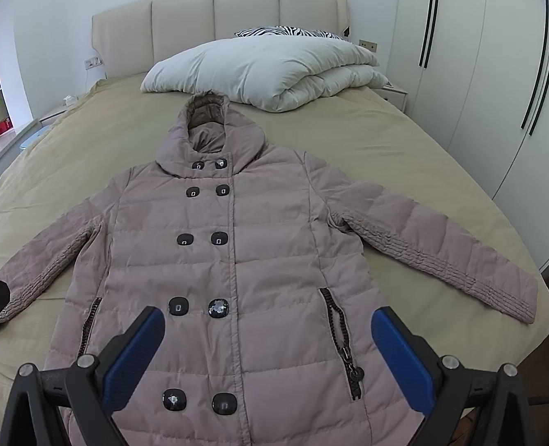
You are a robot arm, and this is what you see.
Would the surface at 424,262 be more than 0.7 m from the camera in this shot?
No.
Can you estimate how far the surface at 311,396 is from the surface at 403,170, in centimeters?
58.3 cm.
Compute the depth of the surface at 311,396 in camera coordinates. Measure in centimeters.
21.8 cm.
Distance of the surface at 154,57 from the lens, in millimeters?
1438 mm.
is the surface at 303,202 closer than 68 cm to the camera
Yes.
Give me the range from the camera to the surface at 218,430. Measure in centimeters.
18.3 cm.
